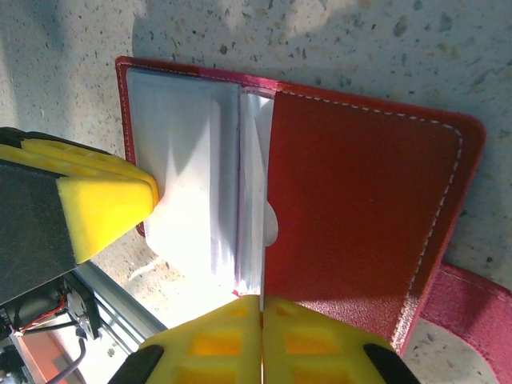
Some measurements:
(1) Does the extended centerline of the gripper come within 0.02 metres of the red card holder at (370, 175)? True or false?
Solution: false
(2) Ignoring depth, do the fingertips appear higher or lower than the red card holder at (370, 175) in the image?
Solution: The fingertips are lower in the image.
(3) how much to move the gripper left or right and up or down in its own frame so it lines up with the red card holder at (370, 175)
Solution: Move 0.030 metres to the right and 0.038 metres up.
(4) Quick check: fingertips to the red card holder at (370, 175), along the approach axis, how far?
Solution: Estimated 0.013 metres.
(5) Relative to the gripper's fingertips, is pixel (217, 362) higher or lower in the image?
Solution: In the image, pixel (217, 362) appears lower than the gripper's fingertips.
